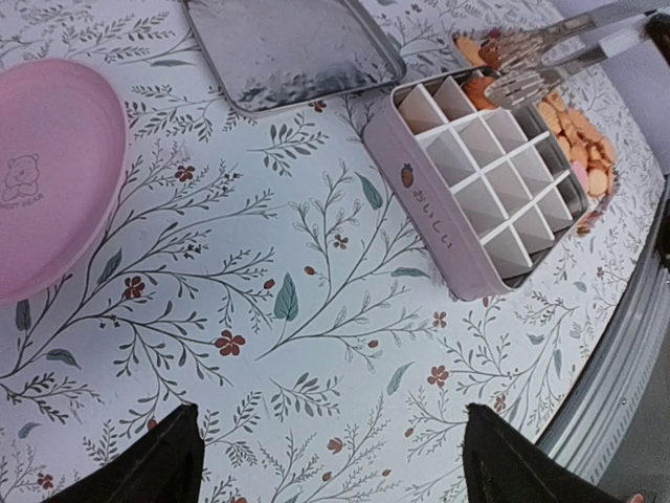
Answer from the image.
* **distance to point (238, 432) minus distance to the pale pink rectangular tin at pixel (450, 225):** -1.5 inches
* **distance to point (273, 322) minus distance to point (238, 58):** -1.6 inches
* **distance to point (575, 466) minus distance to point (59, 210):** 3.3 inches
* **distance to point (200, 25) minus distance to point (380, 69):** -1.8 inches
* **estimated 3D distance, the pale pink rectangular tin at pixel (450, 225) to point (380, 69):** 7.1 inches
